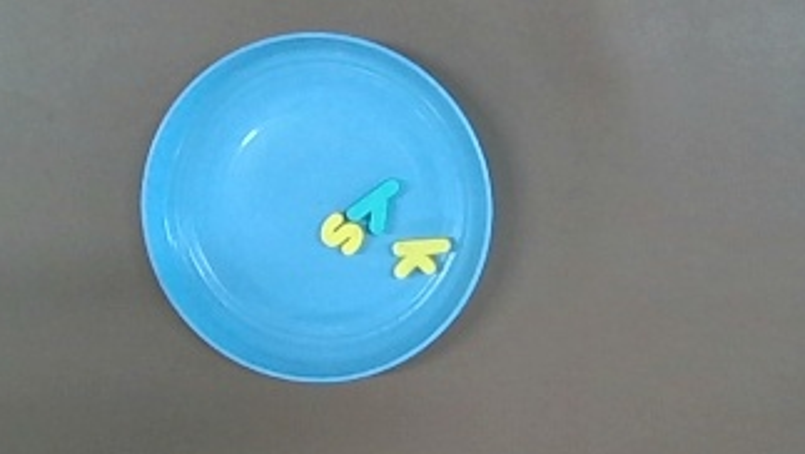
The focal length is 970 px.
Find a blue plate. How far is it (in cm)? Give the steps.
Location: (295, 123)
Endpoints: (143, 207), (492, 207)
Size in the image = 492 - 143 = 349 px
Real size: about 19.6 cm
Distance = focal length * real size / size in the image = 970 * 19.6 / 349 = 54.5 cm
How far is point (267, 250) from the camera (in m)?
0.56
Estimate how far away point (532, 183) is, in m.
0.56
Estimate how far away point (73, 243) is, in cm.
57.0
